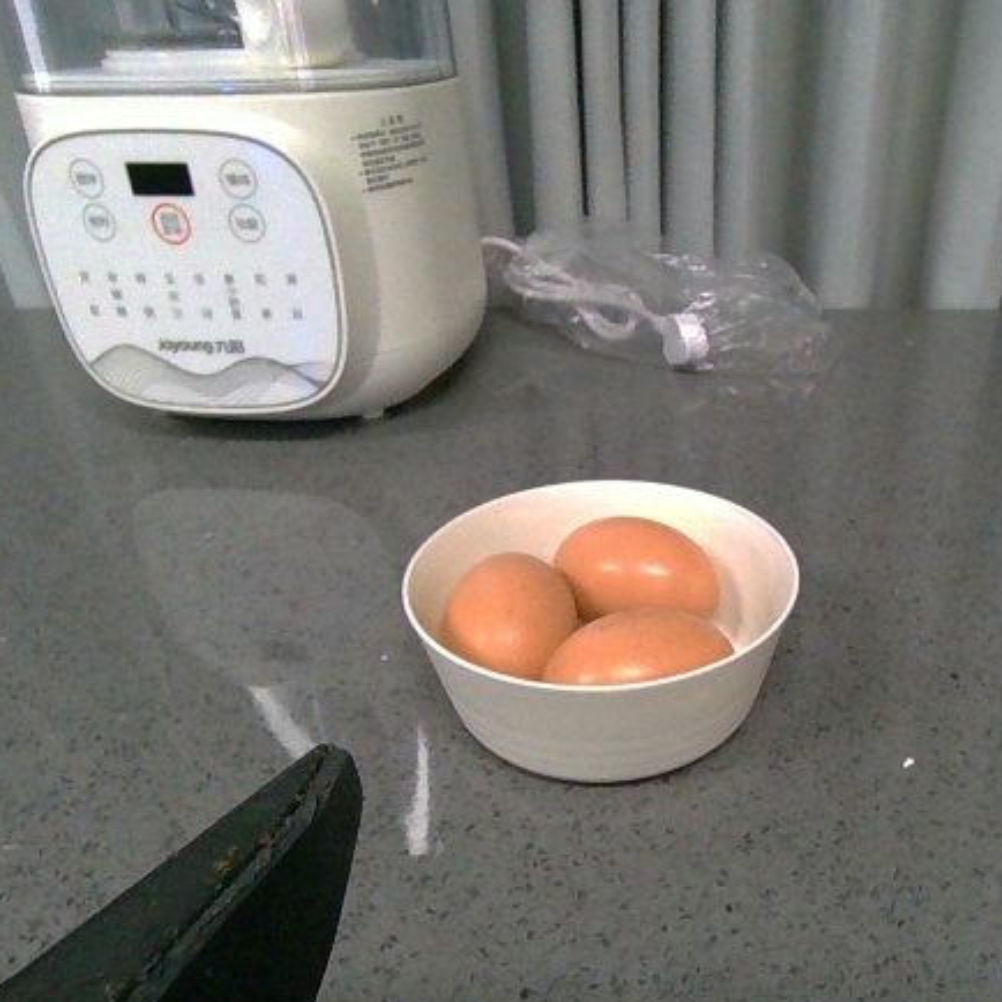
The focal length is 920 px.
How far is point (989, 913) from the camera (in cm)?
22.3
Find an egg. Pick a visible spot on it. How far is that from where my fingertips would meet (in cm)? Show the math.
Where the fingertips would meet: pixel (714, 772), depth ≈ 10.0 cm
Egg: pixel (622, 564), depth ≈ 29.3 cm
Forward = object depth - fingertip depth = 29.3 - 10.0 = 19.3 cm
Right of the fingertips ≈ -1.4 cm
Down from the fingertips ≈ -2.3 cm
Distance = √(forward² + right² + down²) = √(19.3² + (-1.4)² + (-2.3)²) = 19.5 cm
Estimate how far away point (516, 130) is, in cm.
64.5
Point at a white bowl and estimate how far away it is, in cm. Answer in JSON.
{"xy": [576, 733], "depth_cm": 23.9}
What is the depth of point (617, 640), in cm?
24.9
